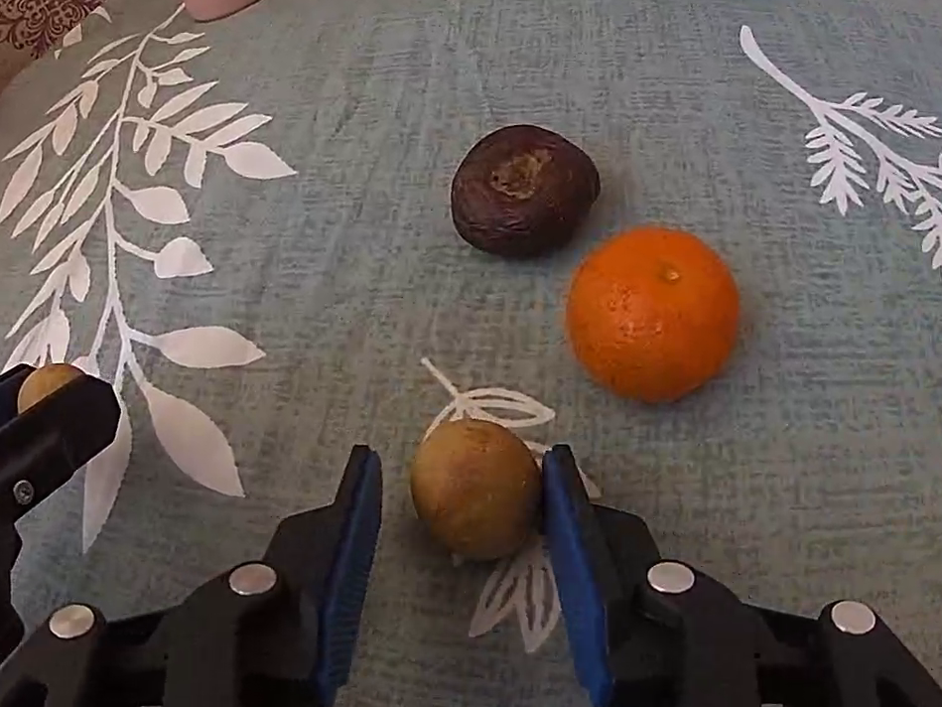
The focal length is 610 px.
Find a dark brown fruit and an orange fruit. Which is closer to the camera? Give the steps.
Dark brown fruit: pixel (525, 188), depth ≈ 16.1 cm
Orange fruit: pixel (652, 304), depth ≈ 12.0 cm
Compare the depths: 12.0 < 16.1
Closer to the camera: orange fruit
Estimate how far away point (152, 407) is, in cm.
16.4
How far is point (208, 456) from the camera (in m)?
0.151
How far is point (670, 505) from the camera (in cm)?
12.1
